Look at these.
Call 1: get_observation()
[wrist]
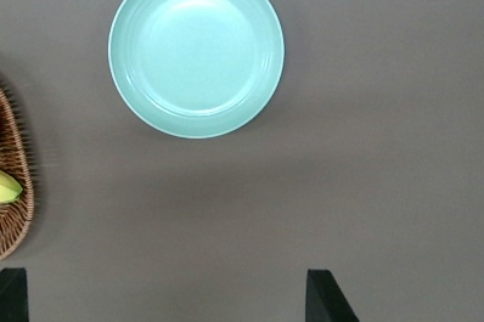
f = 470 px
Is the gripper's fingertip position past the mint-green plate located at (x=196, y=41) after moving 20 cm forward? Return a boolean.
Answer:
false
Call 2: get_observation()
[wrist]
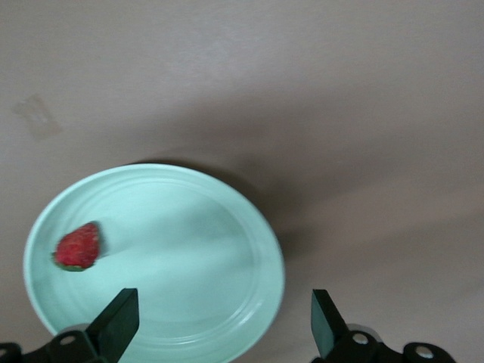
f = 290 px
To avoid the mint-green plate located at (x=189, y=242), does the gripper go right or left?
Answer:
right
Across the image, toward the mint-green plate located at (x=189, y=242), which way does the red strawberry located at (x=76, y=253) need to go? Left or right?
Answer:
right
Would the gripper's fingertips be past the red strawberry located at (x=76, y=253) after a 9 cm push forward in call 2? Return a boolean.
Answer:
true
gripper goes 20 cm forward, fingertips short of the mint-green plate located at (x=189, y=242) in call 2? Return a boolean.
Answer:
false
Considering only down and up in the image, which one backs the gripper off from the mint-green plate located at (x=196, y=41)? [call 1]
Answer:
down
